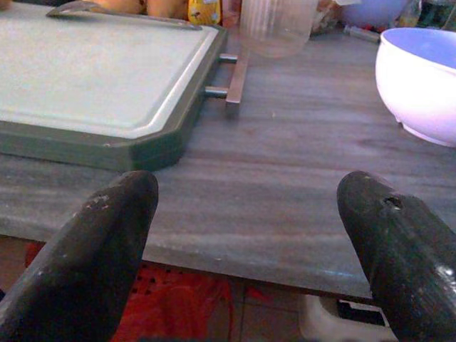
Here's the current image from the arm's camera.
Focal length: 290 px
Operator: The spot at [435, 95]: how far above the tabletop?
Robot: Around 4.7 cm
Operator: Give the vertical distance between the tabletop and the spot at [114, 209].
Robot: Around 6.2 cm
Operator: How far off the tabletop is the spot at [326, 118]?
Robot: Around 0.0 cm
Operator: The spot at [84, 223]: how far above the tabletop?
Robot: Around 6.4 cm
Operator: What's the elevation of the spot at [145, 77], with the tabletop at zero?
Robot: Around 1.9 cm
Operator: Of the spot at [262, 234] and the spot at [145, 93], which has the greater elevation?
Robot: The spot at [145, 93]
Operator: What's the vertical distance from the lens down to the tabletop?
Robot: Around 11.8 cm
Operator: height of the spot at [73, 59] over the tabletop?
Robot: Around 1.9 cm
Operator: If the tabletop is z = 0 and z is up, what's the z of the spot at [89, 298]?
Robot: Around 5.7 cm
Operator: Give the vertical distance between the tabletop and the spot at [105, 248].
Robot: Around 6.1 cm
